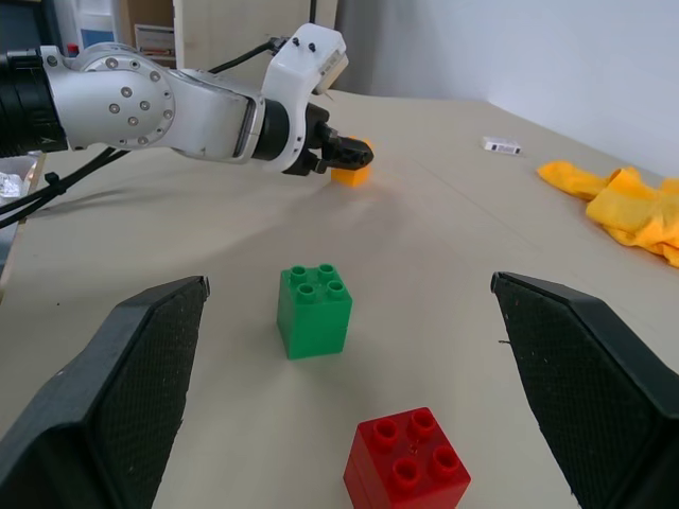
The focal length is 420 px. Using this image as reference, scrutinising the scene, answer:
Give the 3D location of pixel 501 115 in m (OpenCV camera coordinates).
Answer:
(0.337, -0.276, 0.831)

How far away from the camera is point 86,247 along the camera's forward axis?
287mm

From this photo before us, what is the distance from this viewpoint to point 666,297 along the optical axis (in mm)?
335

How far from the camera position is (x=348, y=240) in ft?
1.127

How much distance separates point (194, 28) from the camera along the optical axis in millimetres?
1100

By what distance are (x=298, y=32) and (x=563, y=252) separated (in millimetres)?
298

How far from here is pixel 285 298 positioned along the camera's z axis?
23.0 cm

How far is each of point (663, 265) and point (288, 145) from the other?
359mm

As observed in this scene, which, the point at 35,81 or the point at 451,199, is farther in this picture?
the point at 451,199

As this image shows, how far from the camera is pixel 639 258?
0.388 meters

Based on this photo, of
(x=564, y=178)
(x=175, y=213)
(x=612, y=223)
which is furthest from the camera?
(x=564, y=178)

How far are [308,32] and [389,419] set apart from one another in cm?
29.8

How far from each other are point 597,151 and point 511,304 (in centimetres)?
76.6

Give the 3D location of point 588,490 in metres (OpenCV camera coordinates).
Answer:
(0.042, 0.039, 0.068)

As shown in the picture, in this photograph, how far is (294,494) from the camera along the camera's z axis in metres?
0.168

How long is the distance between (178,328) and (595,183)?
0.549 meters

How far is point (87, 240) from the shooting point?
29.4cm

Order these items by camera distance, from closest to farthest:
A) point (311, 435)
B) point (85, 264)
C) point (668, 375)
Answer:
point (668, 375), point (311, 435), point (85, 264)

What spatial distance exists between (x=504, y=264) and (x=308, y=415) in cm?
22.1

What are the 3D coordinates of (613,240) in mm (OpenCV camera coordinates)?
(282, -13, 415)

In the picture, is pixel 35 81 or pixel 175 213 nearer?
pixel 35 81

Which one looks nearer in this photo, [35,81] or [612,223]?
[35,81]

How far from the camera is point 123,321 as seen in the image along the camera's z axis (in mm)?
72
